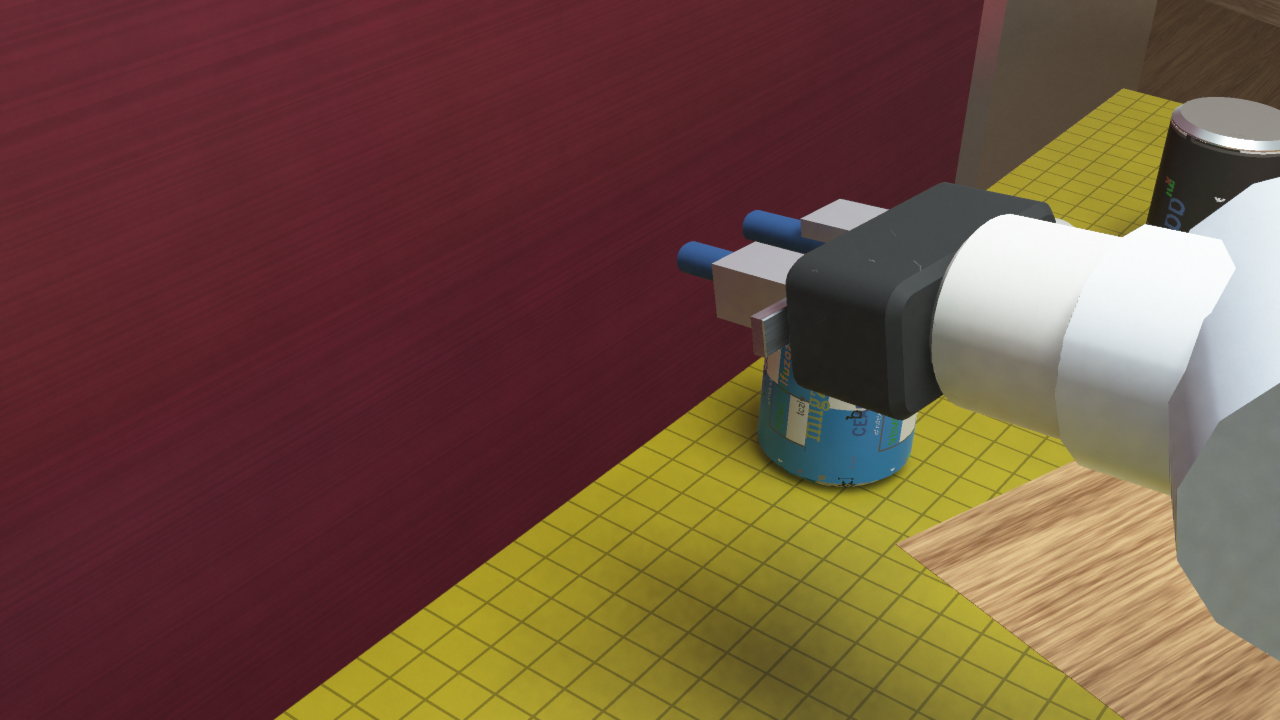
- closest to lens, the spot at column 923, row 343 or the spot at column 231, row 191: the spot at column 923, row 343
- viewer distance to the spot at column 68, row 129: 58.1 cm
- farthest of the spot at column 894, row 277 and the spot at column 904, row 685: the spot at column 904, row 685
- distance from camera to the spot at column 1150, row 150: 110.7 cm
